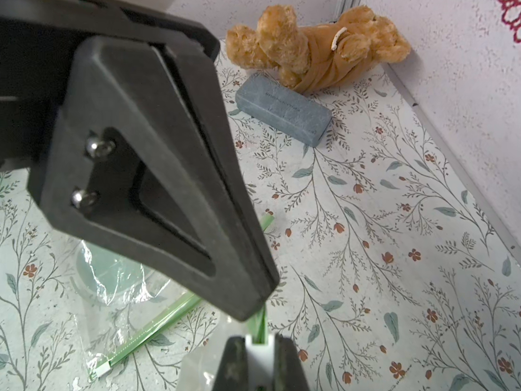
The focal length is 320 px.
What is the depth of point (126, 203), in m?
0.111
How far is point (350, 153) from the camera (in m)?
0.537
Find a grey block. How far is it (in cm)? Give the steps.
Position in the image: (299, 117)
Opposite edges: (241, 87), (325, 130)
Size in the image = √((325 − 241)² + (130 − 87)²) = 94 px
True size ≈ 16.2 cm
Depth = focal length × true size / size in the image = 320 × 16.2 / 94 = 55.1 cm
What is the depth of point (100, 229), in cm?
10.5
